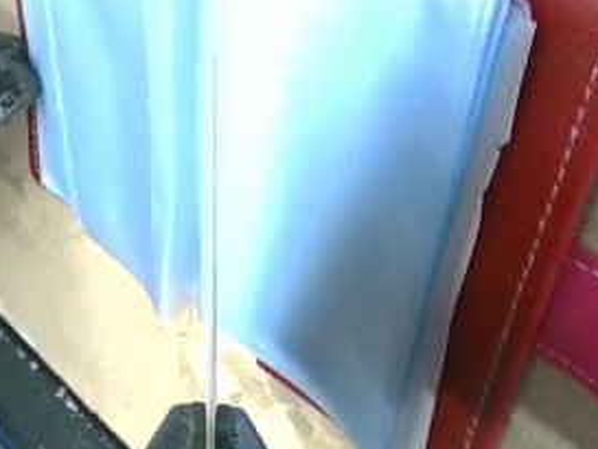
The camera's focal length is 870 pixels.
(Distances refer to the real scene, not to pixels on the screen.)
- Euclidean distance point <171, 185> to point <176, 312>: 3.9 cm
- point <171, 185> distance to camera: 18.7 cm
- camera range to point <441, 272>: 14.3 cm
- point <176, 312> camera range: 21.2 cm
- viewer distance to point <99, 244>: 22.6 cm
- distant one of point <200, 202>, point <358, 147>: point <200, 202>
- point <437, 371> z-depth: 15.6 cm
